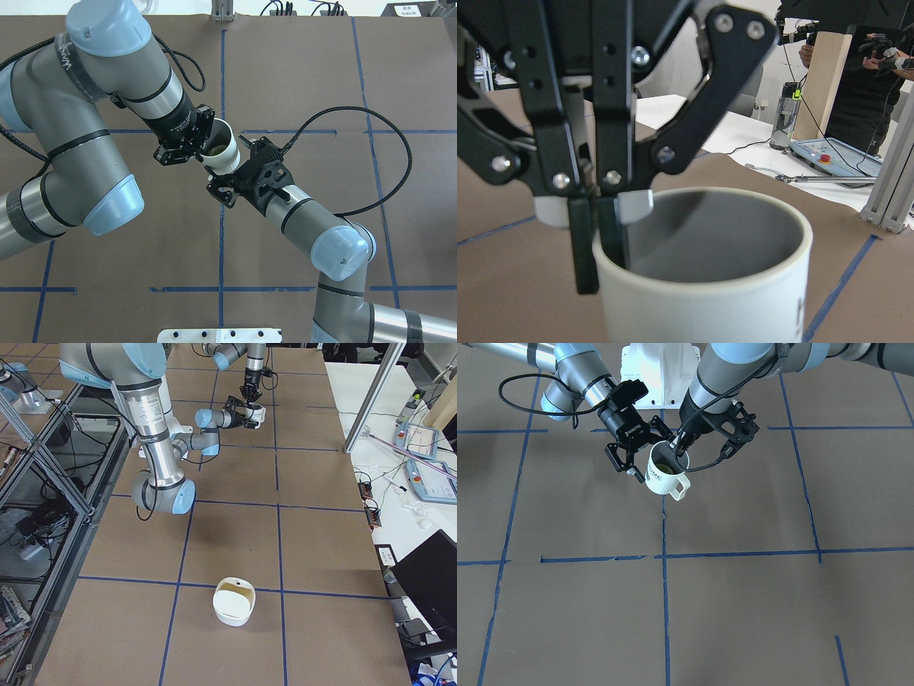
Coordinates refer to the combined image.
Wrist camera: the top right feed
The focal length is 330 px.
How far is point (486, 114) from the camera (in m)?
0.115
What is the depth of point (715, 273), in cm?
17.2
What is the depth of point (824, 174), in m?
1.004
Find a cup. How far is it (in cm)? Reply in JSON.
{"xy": [706, 301], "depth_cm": 9.6}
